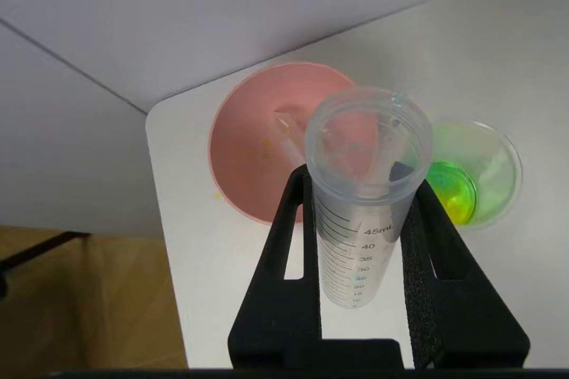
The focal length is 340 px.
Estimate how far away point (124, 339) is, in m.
1.11
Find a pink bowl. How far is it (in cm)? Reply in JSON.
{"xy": [245, 152], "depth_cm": 34.5}
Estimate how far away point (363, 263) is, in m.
0.12
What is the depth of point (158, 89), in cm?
38.7
